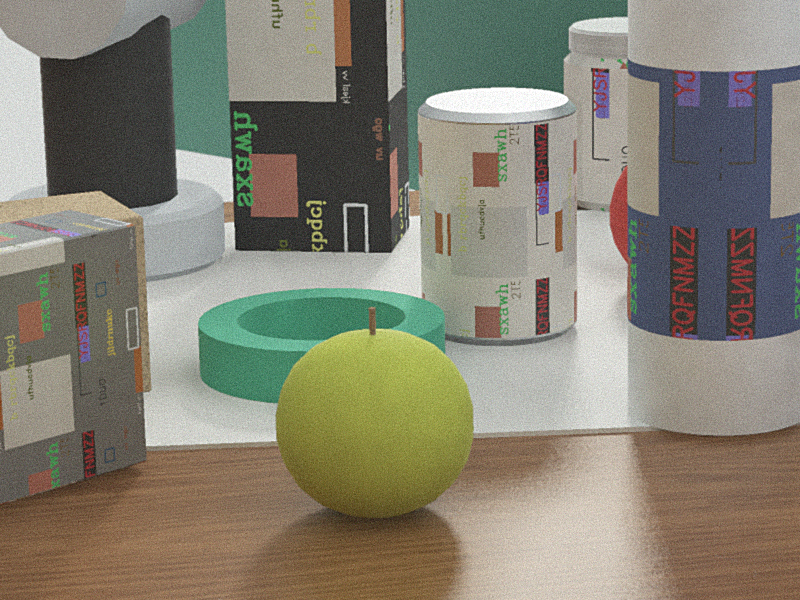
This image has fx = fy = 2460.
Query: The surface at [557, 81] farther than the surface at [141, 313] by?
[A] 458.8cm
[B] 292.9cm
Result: A
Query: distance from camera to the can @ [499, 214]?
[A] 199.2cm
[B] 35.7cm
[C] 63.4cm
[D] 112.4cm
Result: D
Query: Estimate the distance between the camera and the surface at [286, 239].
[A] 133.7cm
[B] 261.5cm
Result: A
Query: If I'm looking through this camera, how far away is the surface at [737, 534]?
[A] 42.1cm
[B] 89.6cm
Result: B
